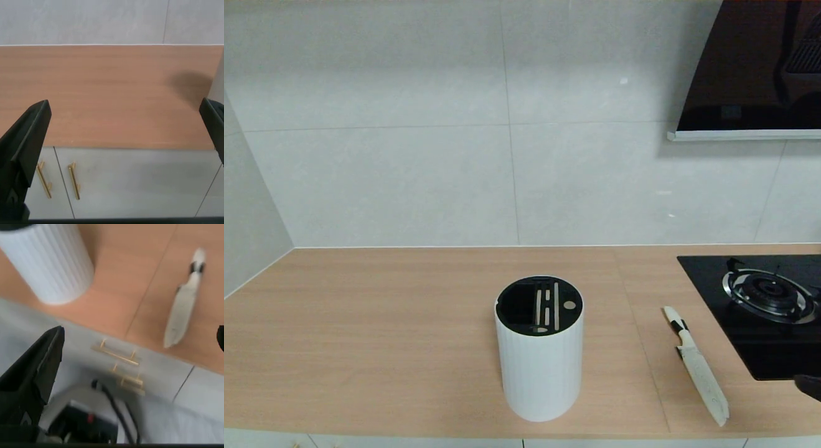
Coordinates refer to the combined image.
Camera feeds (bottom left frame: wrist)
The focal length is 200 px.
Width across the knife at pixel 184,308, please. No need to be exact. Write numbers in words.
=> forty-two millimetres
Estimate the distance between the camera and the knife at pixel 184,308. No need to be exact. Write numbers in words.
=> four hundred twenty-seven millimetres
